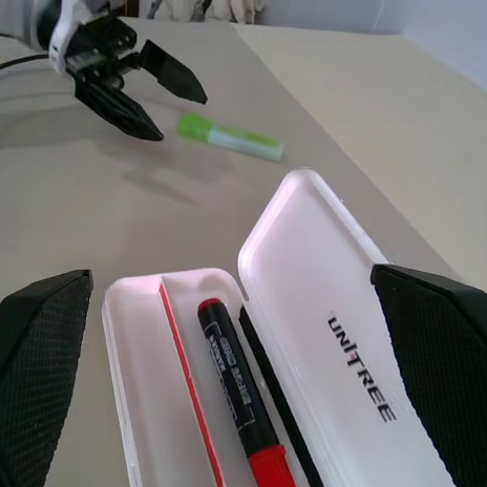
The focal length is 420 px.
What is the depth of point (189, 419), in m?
0.233
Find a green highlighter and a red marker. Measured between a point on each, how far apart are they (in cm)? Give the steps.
Green highlighter: pixel (193, 126), depth ~ 44.4 cm
Red marker: pixel (266, 456), depth ~ 20.7 cm
Offset across the image ~ 24.1 cm
Depth offset = 44.4 - 20.7 = 23.7 cm
Distance = sqrt(offset across the image**2 + depth offset**2) = sqrt(24.1**2 + 23.7**2) = 33.8 cm
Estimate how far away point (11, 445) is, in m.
0.061
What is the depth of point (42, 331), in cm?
7.2
